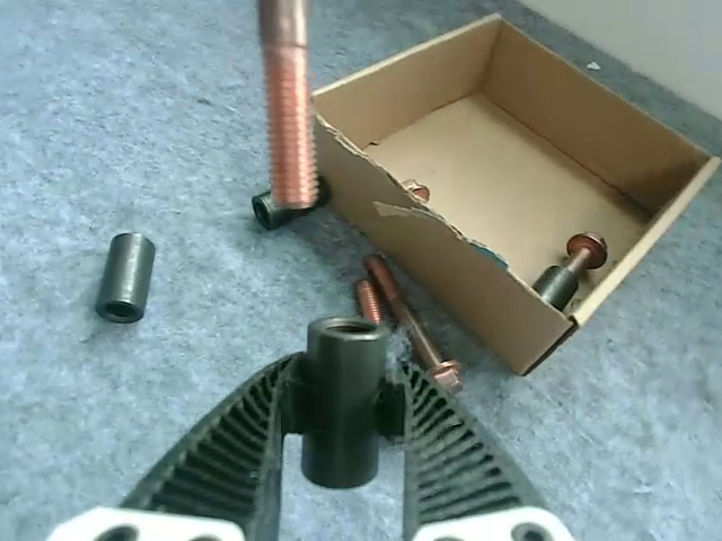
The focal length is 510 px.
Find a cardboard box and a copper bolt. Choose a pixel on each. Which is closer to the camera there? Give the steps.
Cardboard box: at (533, 157), depth ≈ 31.6 cm
Copper bolt: at (284, 38), depth ≈ 9.0 cm
Compare the depths: 9.0 < 31.6
Closer: copper bolt
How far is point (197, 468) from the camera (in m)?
0.084
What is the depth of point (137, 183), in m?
0.251
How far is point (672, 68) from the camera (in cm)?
39.1
